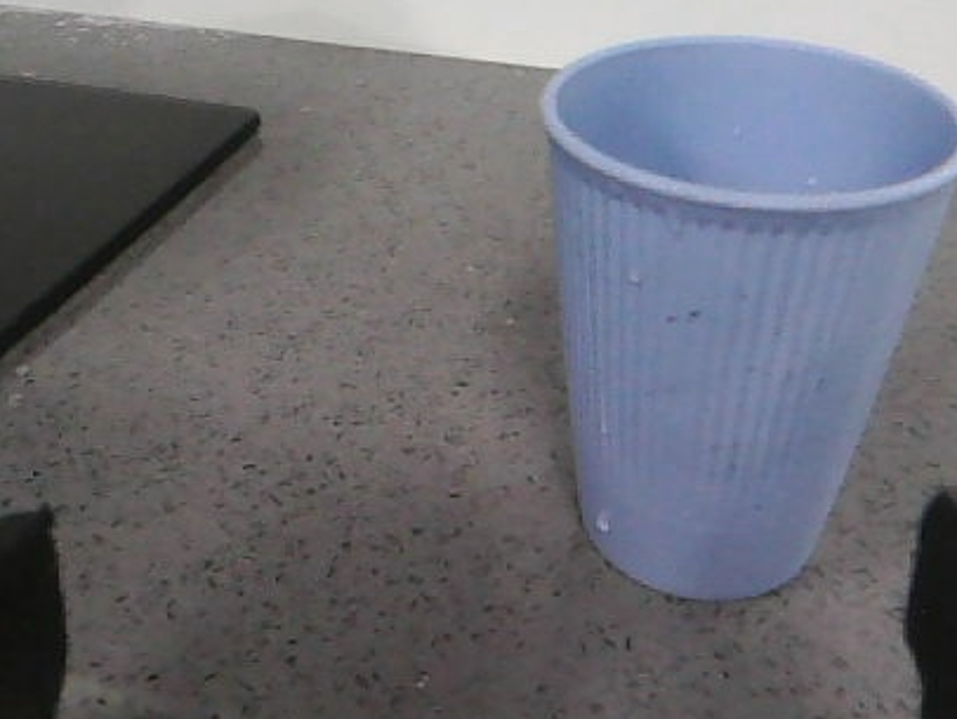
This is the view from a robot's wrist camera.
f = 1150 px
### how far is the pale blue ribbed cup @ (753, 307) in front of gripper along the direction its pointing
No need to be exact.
roughly 3 in

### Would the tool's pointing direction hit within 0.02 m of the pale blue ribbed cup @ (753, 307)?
no

